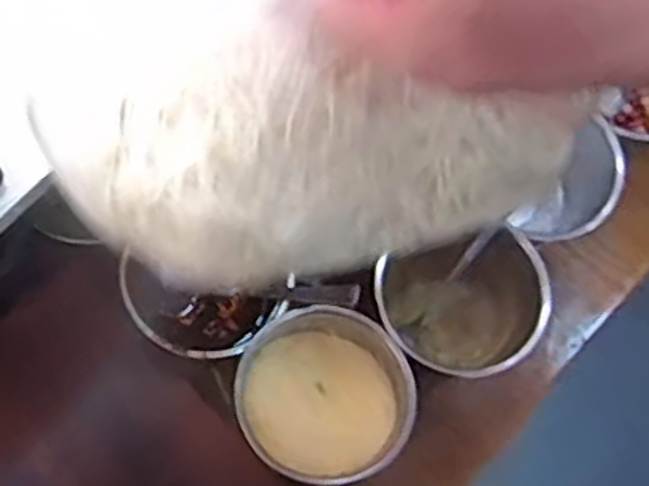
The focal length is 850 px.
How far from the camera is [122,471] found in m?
0.634

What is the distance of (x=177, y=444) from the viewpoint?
2.103 feet

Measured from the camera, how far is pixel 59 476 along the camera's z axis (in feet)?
2.058

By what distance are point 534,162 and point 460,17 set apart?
4.46 inches

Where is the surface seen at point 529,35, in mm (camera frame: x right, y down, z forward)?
(55, -57, 261)

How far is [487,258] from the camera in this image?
29.43 inches

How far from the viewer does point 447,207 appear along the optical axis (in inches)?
14.18

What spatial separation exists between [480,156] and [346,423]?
0.368 m

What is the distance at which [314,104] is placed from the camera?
314 millimetres

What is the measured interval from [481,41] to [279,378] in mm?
475

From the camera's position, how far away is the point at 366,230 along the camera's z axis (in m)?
0.347

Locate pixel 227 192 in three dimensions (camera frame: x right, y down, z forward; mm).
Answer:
(-35, -18, 306)

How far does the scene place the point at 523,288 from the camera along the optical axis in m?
0.745

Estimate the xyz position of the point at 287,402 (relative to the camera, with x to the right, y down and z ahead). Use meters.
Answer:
(-0.031, 0.130, 0.690)

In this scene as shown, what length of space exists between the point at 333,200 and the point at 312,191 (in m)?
0.011

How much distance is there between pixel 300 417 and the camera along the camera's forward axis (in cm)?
68.1

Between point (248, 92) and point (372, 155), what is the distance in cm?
5.9
